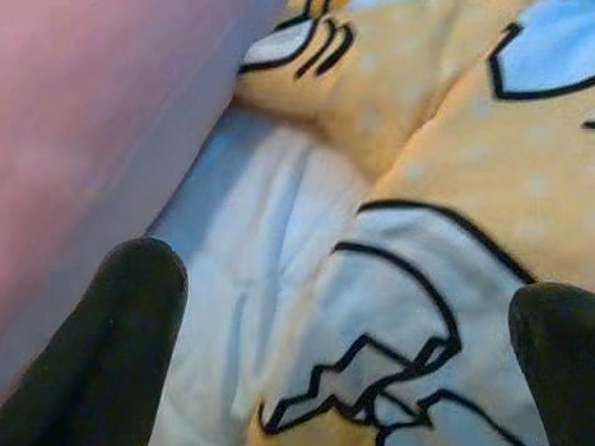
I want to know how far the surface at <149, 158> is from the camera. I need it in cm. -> 31.7
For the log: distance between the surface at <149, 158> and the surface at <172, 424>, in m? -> 0.175
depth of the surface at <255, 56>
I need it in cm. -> 33.0
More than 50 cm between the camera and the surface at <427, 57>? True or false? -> false
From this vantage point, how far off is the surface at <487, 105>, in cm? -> 25.7
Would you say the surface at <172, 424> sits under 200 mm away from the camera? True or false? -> false
